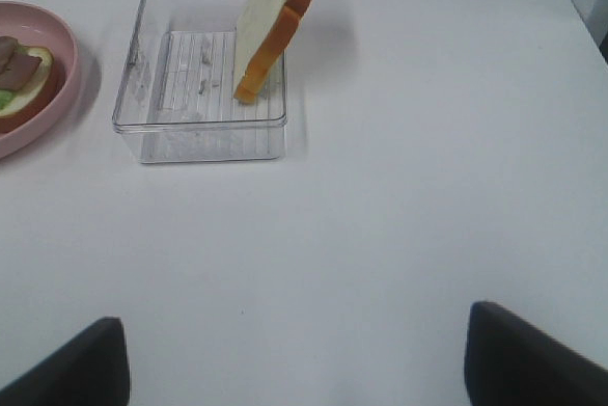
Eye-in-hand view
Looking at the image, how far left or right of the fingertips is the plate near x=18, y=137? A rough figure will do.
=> Left by 21 centimetres.
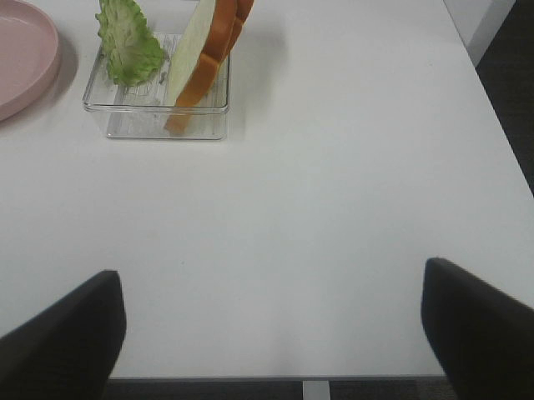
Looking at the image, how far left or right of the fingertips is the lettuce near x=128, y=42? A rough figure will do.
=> Left by 14 centimetres.
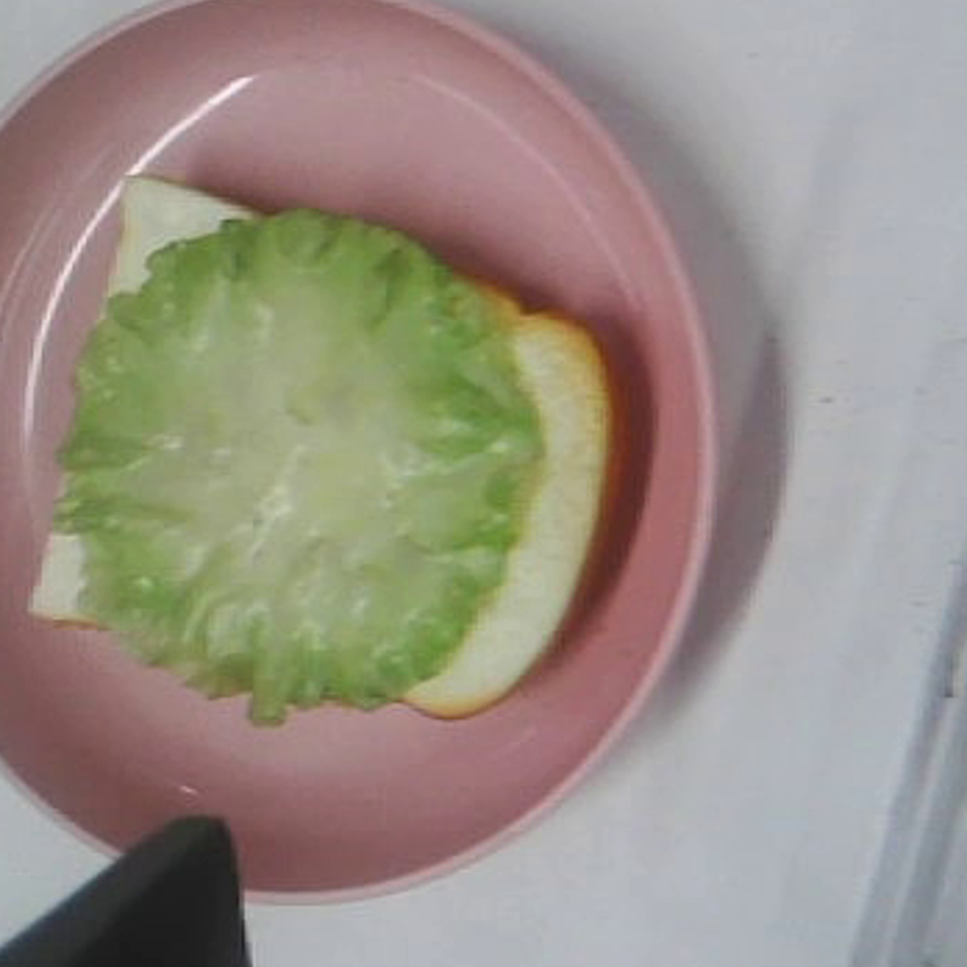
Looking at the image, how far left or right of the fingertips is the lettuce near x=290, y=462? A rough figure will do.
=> Left by 8 centimetres.
